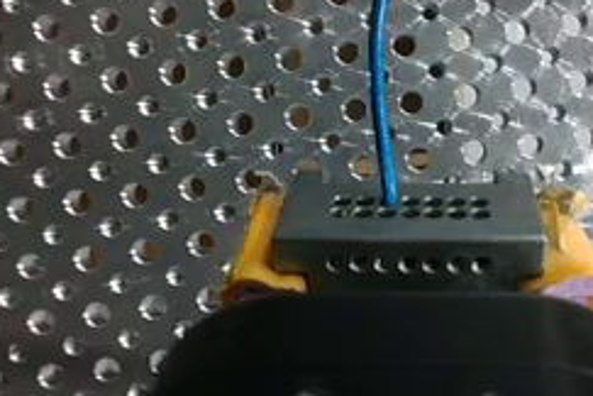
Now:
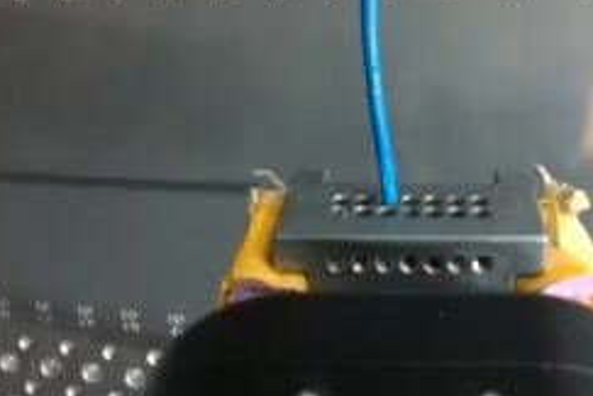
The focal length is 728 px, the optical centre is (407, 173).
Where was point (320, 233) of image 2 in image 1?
moved
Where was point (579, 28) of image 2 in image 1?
out of view
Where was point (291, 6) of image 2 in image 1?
out of view
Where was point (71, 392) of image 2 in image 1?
out of view
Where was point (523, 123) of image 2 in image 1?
out of view
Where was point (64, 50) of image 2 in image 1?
out of view
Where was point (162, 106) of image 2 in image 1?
out of view
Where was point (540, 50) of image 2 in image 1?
out of view
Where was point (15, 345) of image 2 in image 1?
out of view
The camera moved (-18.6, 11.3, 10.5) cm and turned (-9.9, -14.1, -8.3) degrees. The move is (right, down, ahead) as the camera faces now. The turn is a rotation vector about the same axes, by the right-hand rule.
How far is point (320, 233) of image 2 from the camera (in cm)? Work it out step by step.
Same point in image 1: it moved, so can't triangulate
Depth by eye ~ 11.7 cm
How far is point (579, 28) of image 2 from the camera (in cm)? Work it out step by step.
Same point in image 1: out of view, so can't triangulate
Depth by eye ~ 22.1 cm
